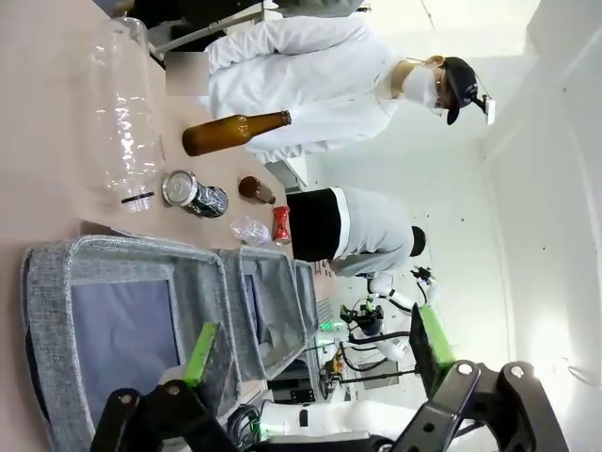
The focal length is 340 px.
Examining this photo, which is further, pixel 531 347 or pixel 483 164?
pixel 483 164

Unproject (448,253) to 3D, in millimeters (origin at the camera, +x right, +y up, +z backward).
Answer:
(1605, -247, -3486)

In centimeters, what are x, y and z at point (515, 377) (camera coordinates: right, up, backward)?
(6.5, -4.4, -8.2)

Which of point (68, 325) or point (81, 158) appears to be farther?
point (81, 158)

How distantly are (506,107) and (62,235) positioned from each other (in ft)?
10.374

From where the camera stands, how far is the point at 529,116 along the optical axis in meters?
2.137

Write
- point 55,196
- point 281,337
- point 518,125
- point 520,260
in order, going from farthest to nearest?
point 520,260 → point 518,125 → point 281,337 → point 55,196

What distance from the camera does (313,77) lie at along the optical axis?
33.11 inches

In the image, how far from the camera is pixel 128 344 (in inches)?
13.82

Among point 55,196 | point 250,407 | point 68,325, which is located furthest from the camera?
point 250,407

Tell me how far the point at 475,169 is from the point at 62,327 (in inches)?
156.69

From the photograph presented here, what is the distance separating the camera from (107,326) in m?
0.323

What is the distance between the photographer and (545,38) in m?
1.521

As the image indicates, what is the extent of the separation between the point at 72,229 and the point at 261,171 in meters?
0.745

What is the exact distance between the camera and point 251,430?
87.2 cm

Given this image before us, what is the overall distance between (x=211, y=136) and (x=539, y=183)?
267.5cm

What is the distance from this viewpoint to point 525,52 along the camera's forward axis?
1.741m

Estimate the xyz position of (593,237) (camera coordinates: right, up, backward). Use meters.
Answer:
(1.883, -0.043, -1.621)

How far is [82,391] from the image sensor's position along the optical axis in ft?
0.635

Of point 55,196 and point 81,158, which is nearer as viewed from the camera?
point 55,196

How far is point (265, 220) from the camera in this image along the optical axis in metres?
0.976

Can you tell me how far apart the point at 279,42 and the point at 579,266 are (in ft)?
7.766

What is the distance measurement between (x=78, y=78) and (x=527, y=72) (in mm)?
2692
